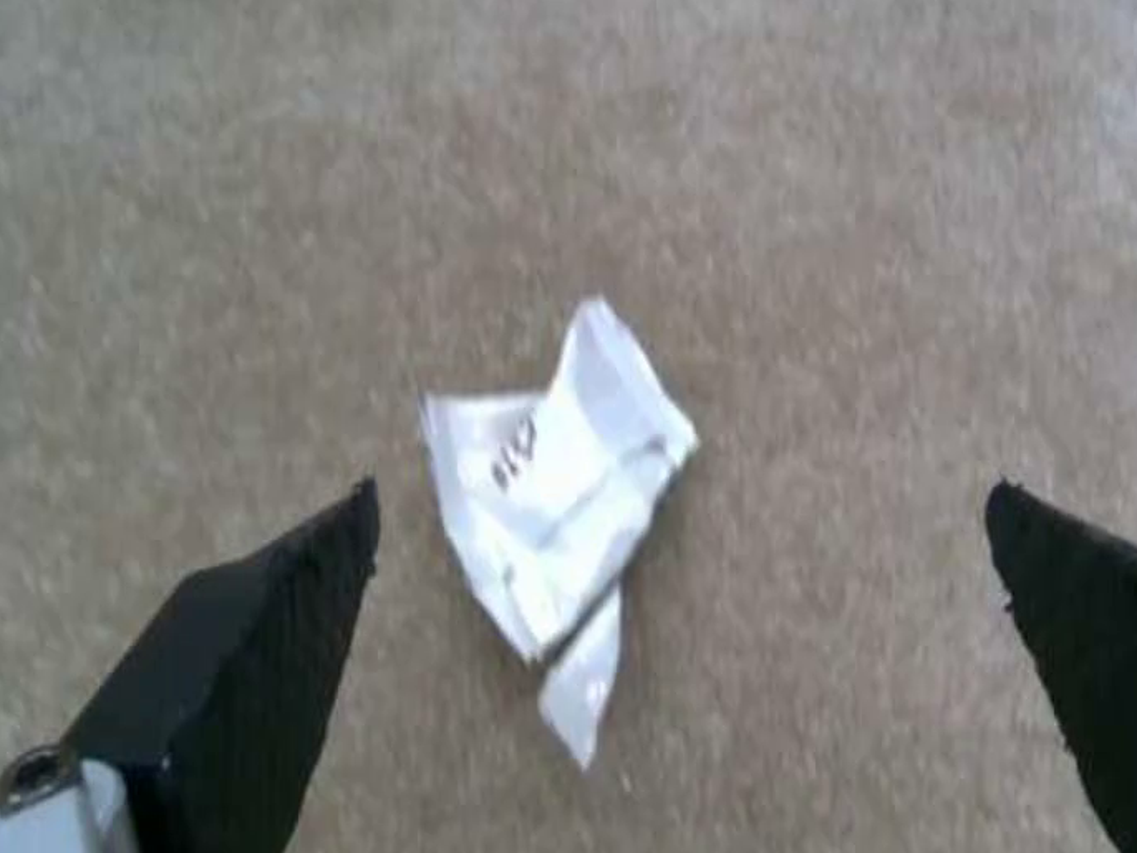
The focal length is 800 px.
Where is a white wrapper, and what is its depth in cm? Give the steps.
Position in the image: (552, 479)
Edge pixels: (476, 596), (665, 487)
Size in the image = sqrt((665 - 476)^2 + (596 - 487)^2) = 218 px
Actual size: about 5.9 cm
Depth = focal length * actual size / size in the image = 800 * 5.9 / 218 = 21.7 cm
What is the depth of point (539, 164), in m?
0.31
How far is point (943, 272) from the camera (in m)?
0.30
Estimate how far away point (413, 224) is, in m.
0.30
